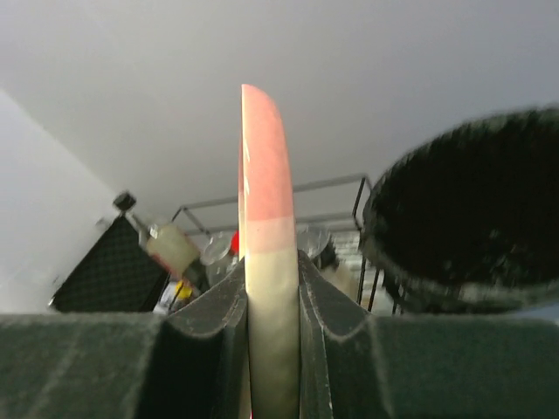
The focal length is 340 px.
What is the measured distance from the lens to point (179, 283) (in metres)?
0.920

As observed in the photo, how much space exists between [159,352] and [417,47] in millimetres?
522

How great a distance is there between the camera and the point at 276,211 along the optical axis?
101 mm

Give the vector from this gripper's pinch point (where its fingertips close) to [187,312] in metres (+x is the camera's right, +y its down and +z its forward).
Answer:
(-0.021, 0.004, -0.068)

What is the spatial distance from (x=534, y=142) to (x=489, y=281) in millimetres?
208

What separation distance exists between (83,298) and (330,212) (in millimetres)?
627

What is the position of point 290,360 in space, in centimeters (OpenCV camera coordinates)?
(0.3, 4.1, 9.5)

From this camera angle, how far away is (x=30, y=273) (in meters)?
0.767

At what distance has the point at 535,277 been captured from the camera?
460mm

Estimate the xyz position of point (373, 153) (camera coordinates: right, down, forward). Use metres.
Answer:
(0.163, -0.105, 0.598)

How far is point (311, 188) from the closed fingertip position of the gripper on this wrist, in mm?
557

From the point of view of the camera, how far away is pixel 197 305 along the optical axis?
3.40 inches

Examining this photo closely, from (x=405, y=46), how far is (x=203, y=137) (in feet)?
1.306

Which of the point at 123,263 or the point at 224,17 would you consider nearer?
the point at 224,17

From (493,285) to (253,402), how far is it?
19.87 inches

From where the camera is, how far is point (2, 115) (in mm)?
756

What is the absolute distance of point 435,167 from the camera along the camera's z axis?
0.445 metres

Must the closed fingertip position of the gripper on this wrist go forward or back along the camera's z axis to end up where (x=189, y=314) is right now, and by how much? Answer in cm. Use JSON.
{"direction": "back", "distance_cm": 7.1}

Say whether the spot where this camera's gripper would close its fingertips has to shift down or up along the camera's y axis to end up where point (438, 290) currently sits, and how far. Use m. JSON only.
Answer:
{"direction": "down", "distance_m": 0.047}

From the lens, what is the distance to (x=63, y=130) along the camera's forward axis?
79.7cm

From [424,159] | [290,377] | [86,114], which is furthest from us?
[86,114]

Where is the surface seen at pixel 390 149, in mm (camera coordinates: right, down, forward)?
(189, -108, 582)

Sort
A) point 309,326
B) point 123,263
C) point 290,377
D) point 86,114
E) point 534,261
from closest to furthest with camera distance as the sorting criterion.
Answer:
point 309,326, point 290,377, point 534,261, point 86,114, point 123,263

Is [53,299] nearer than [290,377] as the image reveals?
No

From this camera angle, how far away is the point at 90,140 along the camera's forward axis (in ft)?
2.616

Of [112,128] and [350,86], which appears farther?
[112,128]

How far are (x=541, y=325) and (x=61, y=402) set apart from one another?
0.045 meters
